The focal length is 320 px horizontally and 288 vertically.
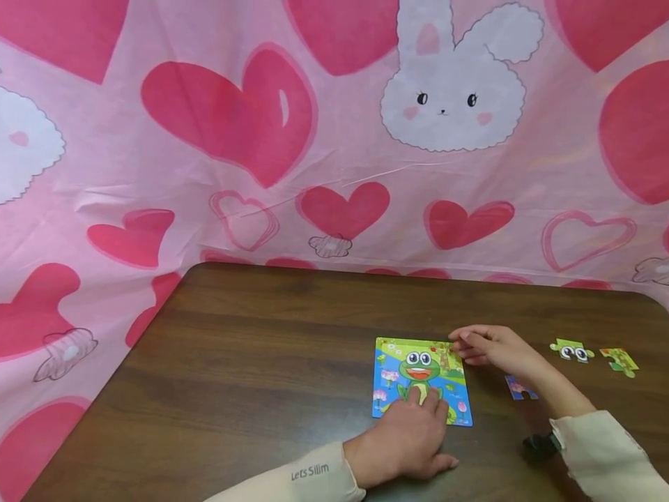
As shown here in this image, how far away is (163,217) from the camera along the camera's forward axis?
59.1cm

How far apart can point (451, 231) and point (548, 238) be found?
0.18m

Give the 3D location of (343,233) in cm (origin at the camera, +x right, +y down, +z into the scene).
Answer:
(1.7, -3.8, 61.9)

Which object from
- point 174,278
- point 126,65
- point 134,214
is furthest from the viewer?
point 174,278

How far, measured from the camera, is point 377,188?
52.5 centimetres

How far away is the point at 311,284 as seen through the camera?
73.0 cm

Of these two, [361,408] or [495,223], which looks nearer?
[361,408]

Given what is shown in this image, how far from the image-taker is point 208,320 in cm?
63.2

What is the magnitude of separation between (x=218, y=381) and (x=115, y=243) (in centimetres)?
30.9

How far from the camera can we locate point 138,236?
0.58 metres

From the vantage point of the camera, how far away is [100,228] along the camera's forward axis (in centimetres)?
52.5

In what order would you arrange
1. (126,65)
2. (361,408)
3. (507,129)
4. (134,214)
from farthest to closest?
(134,214)
(361,408)
(507,129)
(126,65)

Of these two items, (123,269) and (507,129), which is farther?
(123,269)

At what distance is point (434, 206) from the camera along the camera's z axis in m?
0.54

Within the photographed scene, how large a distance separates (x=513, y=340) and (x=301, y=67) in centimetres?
49.2

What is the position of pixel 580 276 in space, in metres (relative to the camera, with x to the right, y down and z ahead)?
(0.497, 0.056, 0.630)

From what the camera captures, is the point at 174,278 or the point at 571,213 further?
the point at 174,278

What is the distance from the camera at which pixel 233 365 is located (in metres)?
0.57

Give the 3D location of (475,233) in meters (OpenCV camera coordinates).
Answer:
(0.260, -0.036, 0.583)

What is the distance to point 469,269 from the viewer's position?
0.66 meters

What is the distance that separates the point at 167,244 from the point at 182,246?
0.120ft

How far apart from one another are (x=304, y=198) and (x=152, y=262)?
325 millimetres

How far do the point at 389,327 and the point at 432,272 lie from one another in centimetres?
17.3
